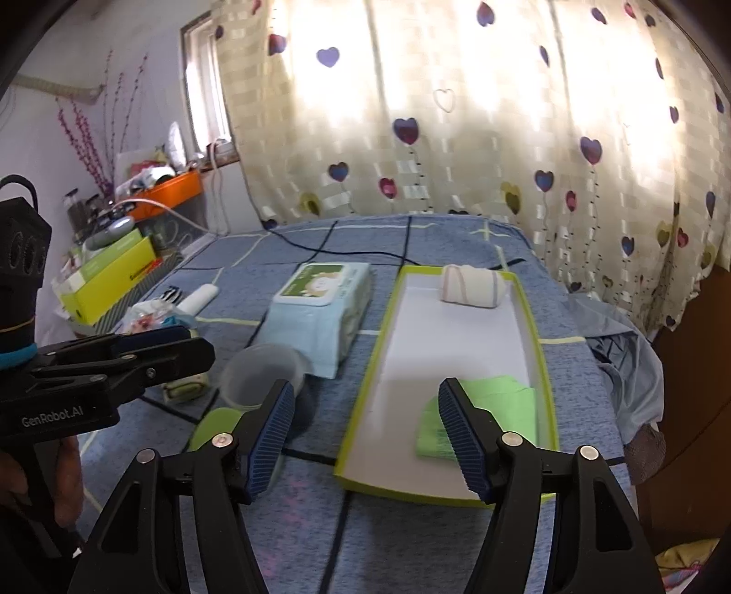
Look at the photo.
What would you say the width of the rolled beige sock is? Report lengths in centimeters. 4.6 centimeters
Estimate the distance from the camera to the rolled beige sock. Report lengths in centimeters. 30.6 centimeters
